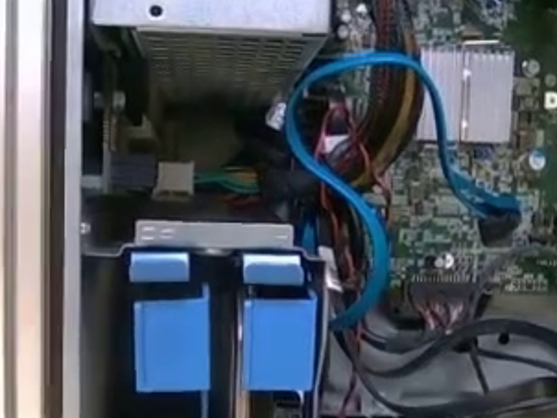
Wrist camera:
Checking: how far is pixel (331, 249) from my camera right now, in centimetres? 29.4
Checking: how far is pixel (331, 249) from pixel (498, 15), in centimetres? 14.6
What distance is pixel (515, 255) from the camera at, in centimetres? 35.5
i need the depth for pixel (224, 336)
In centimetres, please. 21.6
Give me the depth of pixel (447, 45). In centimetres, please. 34.8
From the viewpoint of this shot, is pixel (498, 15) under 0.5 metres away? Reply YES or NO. YES
